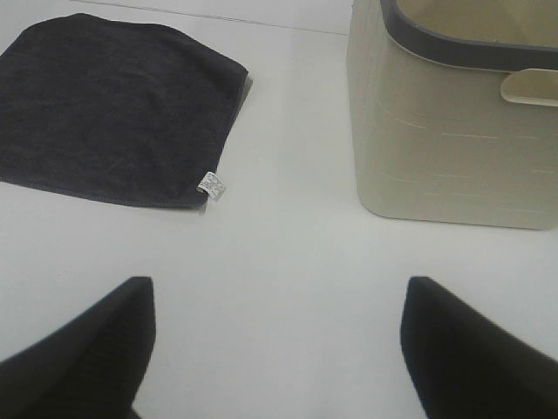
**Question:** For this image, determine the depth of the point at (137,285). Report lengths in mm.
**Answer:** 108 mm

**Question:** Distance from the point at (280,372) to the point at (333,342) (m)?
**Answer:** 0.051 m

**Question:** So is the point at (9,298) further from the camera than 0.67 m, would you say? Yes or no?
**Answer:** no

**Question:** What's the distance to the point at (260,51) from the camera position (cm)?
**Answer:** 64.3 cm

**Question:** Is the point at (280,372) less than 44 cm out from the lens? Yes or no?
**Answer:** yes

